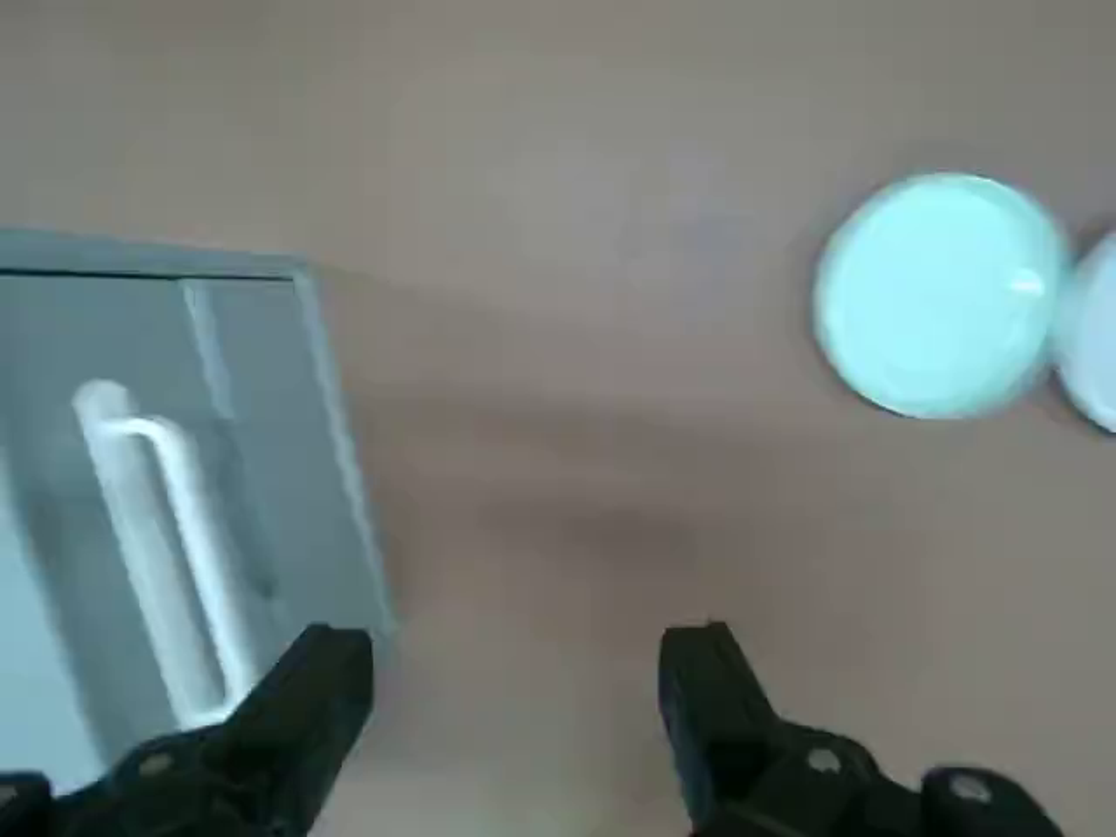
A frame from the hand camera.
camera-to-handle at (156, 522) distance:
34.6cm
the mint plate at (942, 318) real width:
18.7cm
